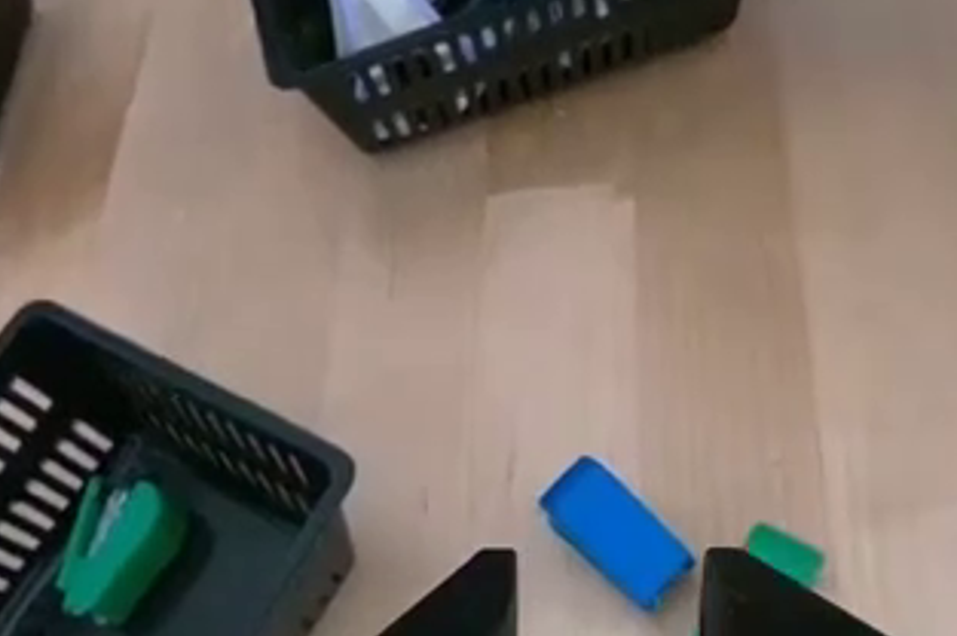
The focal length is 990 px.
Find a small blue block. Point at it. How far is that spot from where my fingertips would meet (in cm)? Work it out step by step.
Where the fingertips would meet: pixel (605, 593), depth ≈ 11.0 cm
Small blue block: pixel (619, 533), depth ≈ 24.3 cm
Forward = object depth - fingertip depth = 24.3 - 11.0 = 13.3 cm
Right of the fingertips ≈ 1.6 cm
Down from the fingertips ≈ 0.9 cm
Total distance = √(forward² + right² + down²) = √(13.3² + 1.6² + 0.9²) = 13.4 cm
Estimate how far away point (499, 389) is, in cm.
28.8
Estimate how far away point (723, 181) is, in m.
0.303
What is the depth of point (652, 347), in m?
0.284
